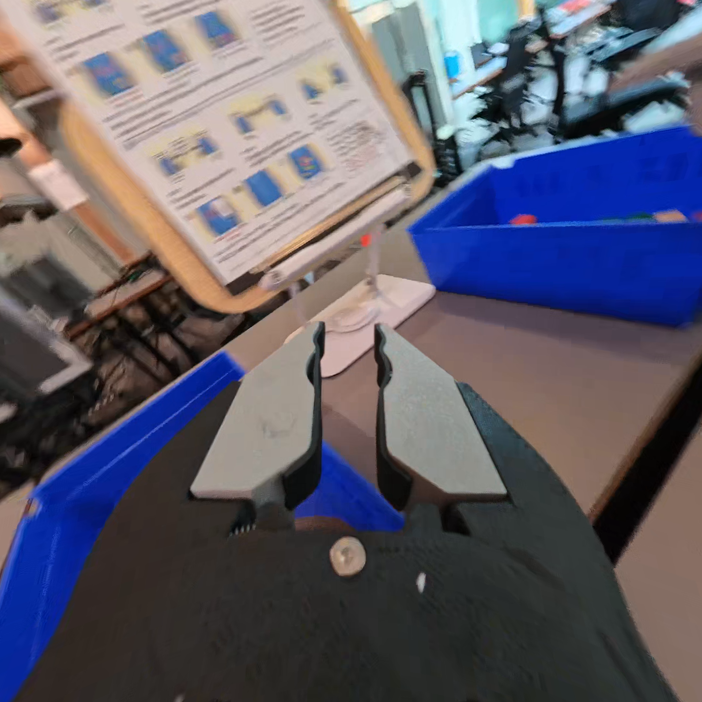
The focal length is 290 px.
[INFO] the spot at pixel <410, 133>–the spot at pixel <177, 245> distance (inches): 12
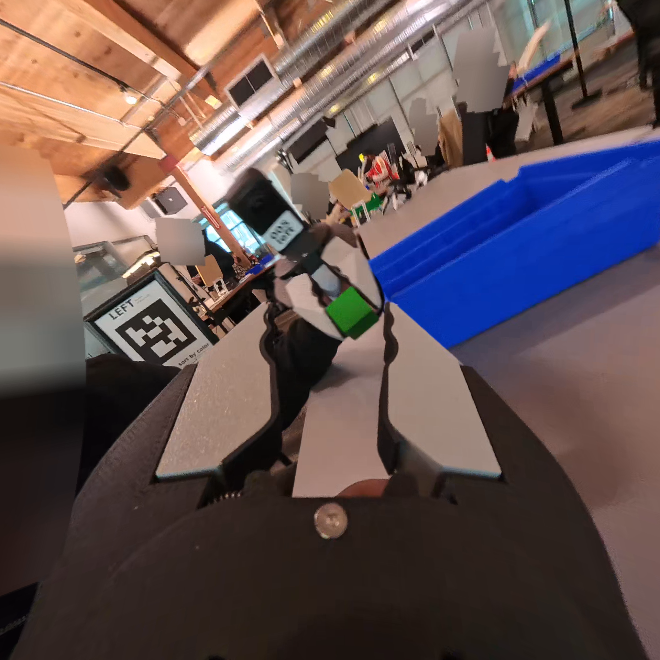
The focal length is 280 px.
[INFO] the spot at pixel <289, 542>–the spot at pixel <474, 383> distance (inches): 3
